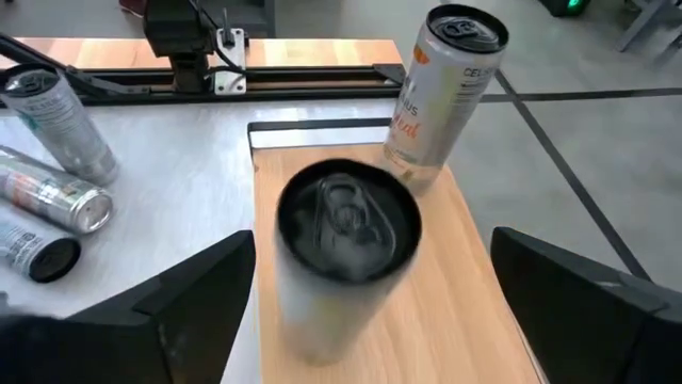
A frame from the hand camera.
closer to viewer the surface at (137, 225) vs the surface at (526, 91):
the surface at (137, 225)
the surface at (78, 19) distance from lens:
6.5 feet
sensor-to-surface at (384, 19) distance:
7.8 feet
